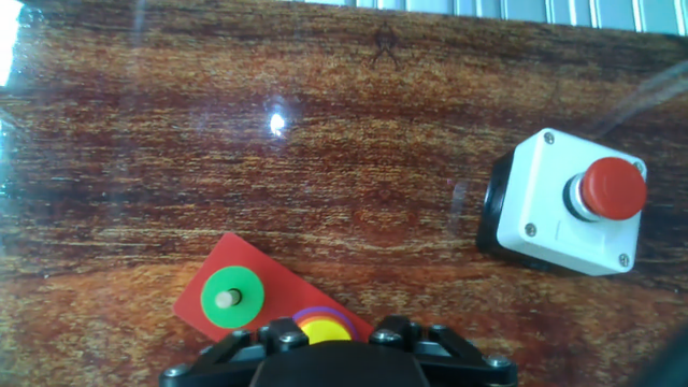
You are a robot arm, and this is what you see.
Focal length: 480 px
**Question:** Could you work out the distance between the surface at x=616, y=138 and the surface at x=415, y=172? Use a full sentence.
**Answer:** The straight-line distance between the surface at x=616, y=138 and the surface at x=415, y=172 is 15.9 centimetres.

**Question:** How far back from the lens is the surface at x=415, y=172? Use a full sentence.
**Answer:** The surface at x=415, y=172 appears at a camera distance of 34.2 centimetres.

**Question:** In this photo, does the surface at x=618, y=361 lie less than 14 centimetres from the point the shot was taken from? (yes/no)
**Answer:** no

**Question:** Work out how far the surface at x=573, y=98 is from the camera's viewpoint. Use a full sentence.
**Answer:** Seen from the camera, the surface at x=573, y=98 lies at a depth of 37.1 centimetres.

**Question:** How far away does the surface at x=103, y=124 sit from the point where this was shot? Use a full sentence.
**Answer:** The z-distance from the camera to the surface at x=103, y=124 is 32.3 centimetres.

